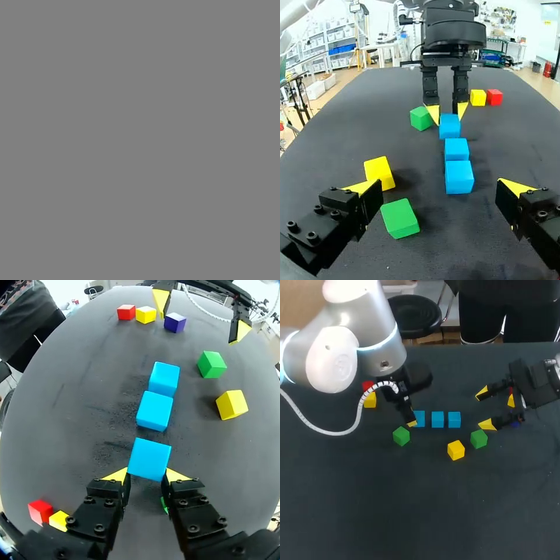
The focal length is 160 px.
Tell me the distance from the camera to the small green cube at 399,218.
13.5 cm
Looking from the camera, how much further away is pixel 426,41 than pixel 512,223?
9.5 cm
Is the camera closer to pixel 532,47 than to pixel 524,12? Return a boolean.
false
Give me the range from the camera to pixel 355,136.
28.1 cm
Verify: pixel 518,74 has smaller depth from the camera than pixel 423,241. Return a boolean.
false
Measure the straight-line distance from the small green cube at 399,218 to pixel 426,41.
19.6 cm
